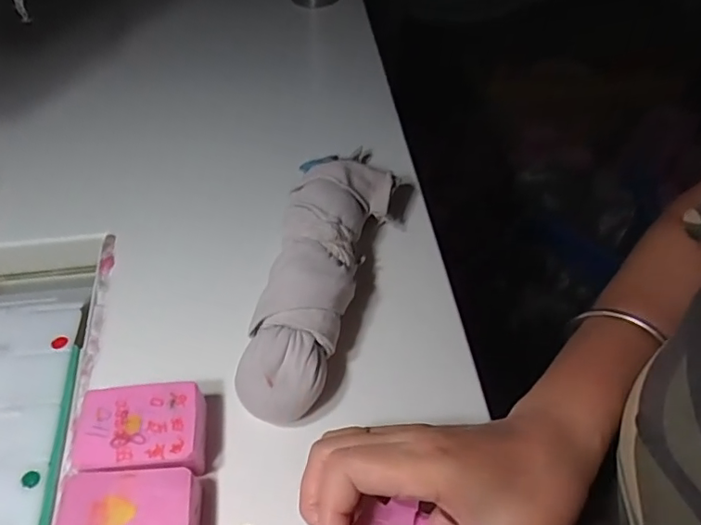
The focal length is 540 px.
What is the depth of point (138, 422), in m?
0.298
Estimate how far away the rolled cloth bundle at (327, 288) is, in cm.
36.4
